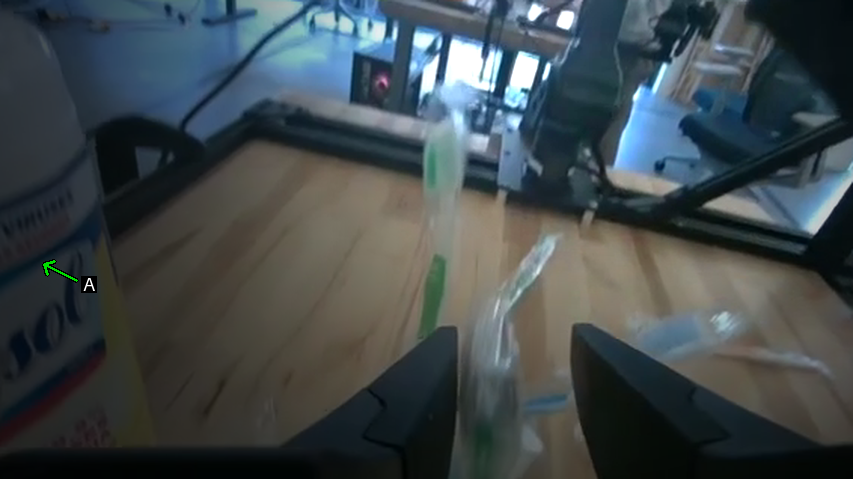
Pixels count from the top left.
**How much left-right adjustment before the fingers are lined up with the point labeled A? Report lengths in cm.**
13.9 cm to the left

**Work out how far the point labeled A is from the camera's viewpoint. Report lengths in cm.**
14.4 cm

